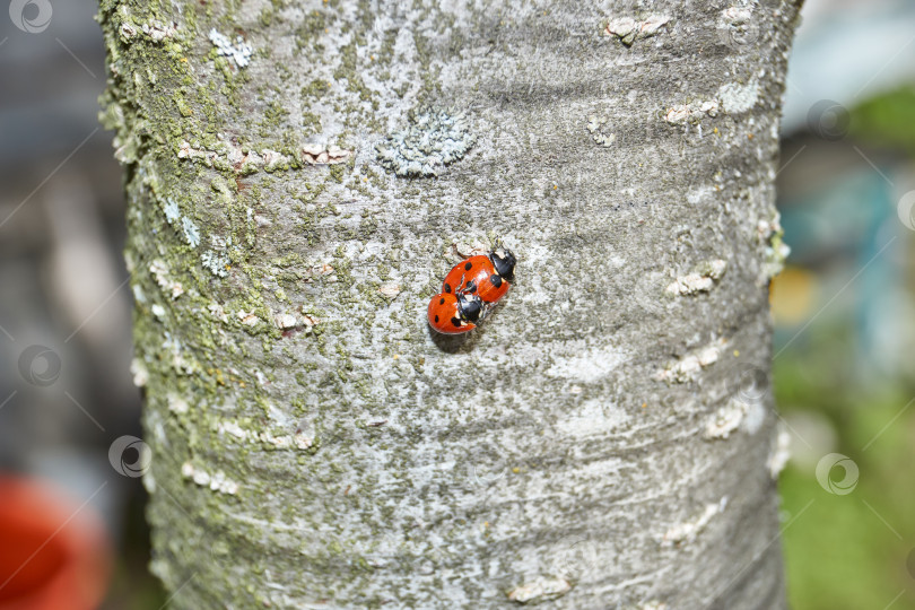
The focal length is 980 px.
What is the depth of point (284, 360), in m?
0.102
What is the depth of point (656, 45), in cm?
9.6
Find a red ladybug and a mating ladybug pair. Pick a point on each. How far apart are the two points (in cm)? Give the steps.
Red ladybug: at (482, 276), depth ≈ 9.3 cm
Mating ladybug pair: at (471, 292), depth ≈ 9.0 cm
Gap in the image plane ≈ 0.2 cm
Depth gap = 9.3 - 9.0 = 0.3 cm
Distance = sqrt(gap in the image plane^2 + depth gap^2) = sqrt(0.2^2 + 0.3^2) = 0.4 cm
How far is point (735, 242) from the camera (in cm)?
10.9
